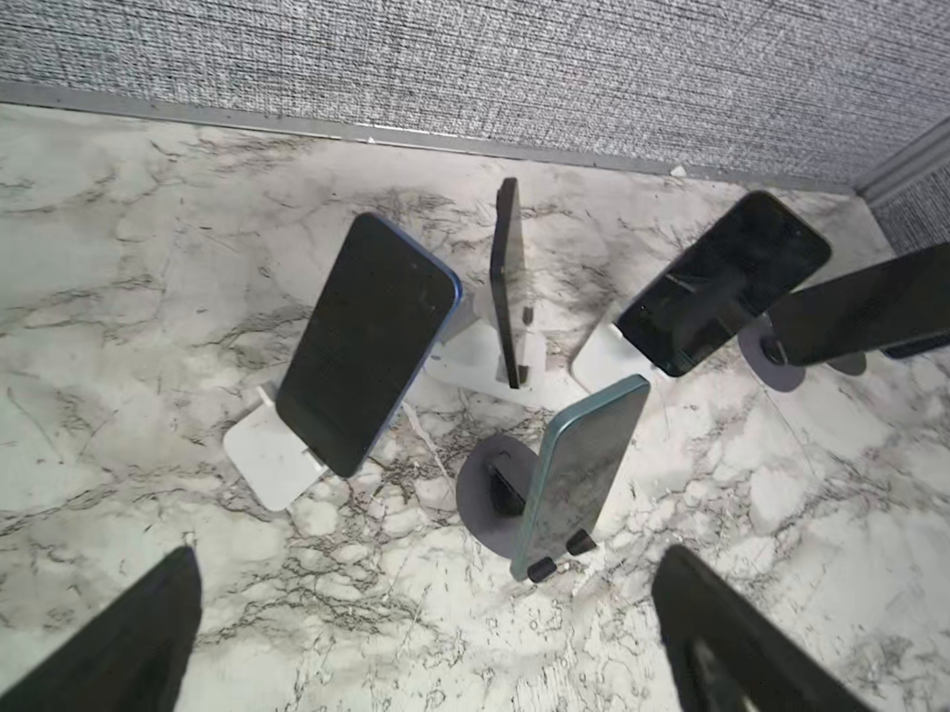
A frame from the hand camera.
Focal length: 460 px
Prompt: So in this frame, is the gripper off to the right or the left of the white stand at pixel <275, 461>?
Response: Right.

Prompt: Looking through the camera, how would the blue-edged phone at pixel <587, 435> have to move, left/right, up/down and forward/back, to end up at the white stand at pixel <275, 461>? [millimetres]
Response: Left by 191 millimeters / down by 40 millimeters / forward by 89 millimeters.

